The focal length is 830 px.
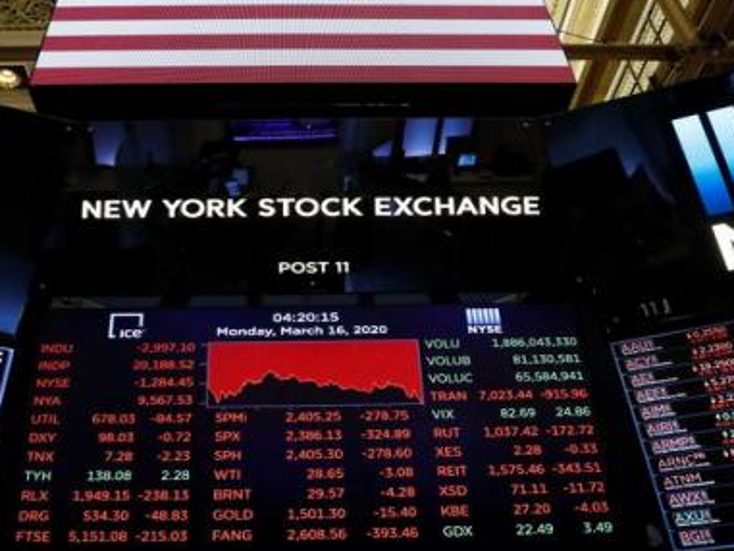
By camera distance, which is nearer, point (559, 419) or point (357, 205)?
point (559, 419)

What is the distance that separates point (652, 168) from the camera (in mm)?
4167

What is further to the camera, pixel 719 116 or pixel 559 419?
pixel 719 116

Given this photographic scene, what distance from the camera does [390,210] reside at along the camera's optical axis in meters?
4.11

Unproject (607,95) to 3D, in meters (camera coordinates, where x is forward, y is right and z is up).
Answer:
(10.63, 3.01, 2.27)

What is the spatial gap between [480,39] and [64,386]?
8.76 ft

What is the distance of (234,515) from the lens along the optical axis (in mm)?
3124

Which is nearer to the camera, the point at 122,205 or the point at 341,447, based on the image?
the point at 341,447

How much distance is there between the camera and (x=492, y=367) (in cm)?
361

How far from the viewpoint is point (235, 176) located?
4175 millimetres

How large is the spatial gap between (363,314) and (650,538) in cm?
144

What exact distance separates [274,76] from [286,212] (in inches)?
27.0

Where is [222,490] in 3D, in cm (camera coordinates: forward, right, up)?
(318, -55, -82)

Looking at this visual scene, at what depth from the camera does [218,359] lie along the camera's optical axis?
3.53 metres

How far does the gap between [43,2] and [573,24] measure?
237 inches

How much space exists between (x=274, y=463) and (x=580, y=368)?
4.50 ft

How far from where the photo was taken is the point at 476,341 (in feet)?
12.1

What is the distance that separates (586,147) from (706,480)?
1.74m

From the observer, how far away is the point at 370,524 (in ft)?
10.3

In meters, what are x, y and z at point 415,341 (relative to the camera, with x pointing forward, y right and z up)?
(3.66, 0.21, -0.29)

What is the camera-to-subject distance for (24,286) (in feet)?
12.2
